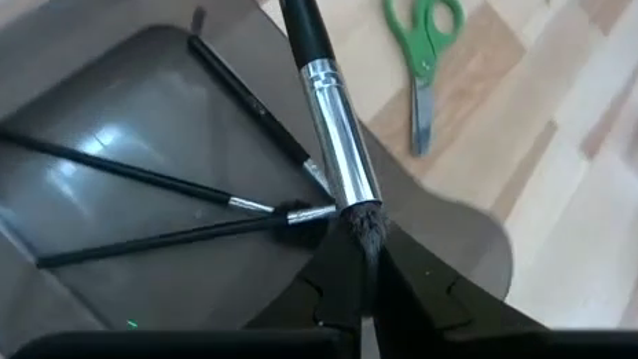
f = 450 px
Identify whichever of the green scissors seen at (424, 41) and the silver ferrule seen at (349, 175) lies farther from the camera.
Looks like the green scissors.
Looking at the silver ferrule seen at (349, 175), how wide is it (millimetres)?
The silver ferrule seen at (349, 175): about 10 millimetres.
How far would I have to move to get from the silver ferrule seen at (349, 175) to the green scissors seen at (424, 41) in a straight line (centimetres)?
Best guess: 19.1 centimetres.
